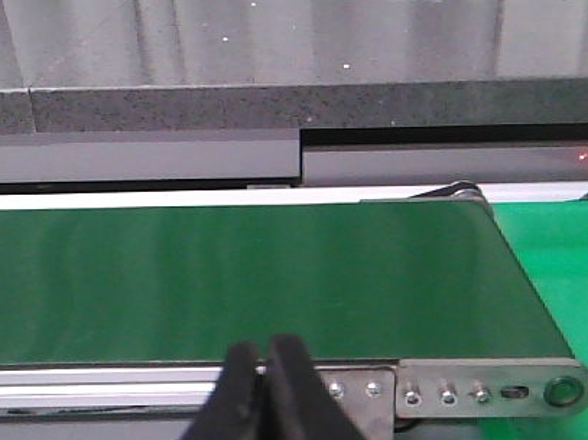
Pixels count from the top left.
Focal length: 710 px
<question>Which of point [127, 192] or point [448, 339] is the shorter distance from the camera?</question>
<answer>point [448, 339]</answer>
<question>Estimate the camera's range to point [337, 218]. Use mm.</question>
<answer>409</answer>
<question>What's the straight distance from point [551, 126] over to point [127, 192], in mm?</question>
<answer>360</answer>
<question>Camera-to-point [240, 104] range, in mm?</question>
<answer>564</answer>
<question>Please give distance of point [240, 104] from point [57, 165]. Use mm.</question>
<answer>171</answer>
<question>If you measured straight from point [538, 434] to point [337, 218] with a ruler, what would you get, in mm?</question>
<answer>151</answer>
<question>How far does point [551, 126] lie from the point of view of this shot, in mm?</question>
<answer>586</answer>
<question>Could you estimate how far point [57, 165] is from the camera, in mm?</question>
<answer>601</answer>
